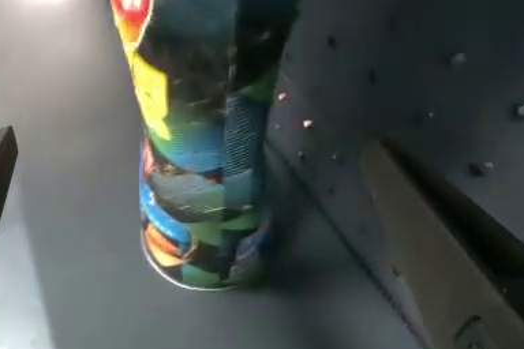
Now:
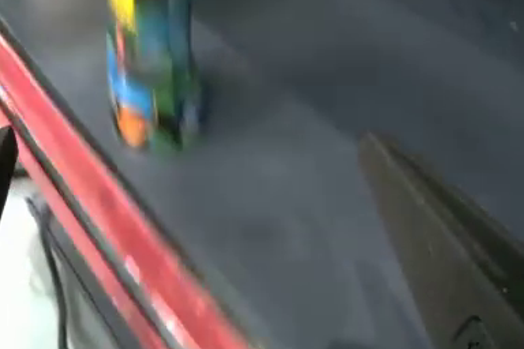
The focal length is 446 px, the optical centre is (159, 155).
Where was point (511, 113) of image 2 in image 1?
out of view
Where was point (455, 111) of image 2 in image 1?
out of view
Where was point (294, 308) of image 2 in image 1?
out of view
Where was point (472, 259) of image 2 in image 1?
on the gripper
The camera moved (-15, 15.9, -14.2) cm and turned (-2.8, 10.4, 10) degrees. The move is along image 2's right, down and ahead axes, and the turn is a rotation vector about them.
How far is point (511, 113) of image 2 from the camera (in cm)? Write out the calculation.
Same point in image 1: out of view, so can't triangulate
Depth by eye ≈ 32.2 cm
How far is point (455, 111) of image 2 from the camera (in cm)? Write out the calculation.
Same point in image 1: out of view, so can't triangulate
Depth by eye ≈ 32.4 cm
